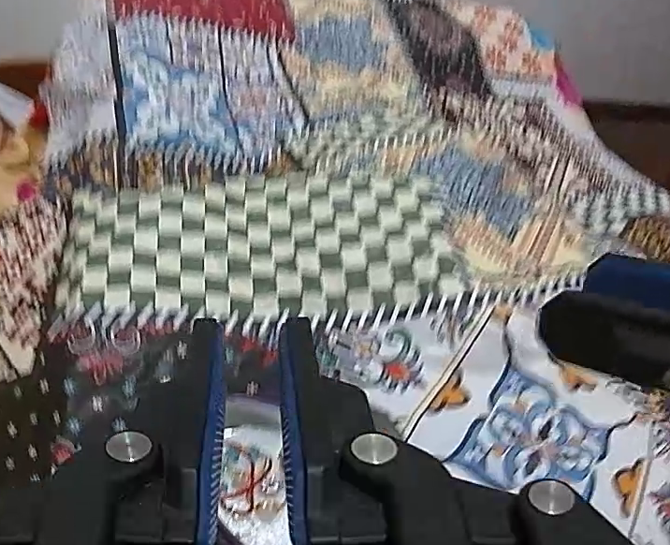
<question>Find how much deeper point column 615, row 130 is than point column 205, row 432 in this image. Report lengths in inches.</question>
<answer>76.7</answer>
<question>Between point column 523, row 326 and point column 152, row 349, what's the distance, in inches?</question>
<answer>8.8</answer>
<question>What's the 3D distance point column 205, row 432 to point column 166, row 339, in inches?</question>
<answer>9.3</answer>
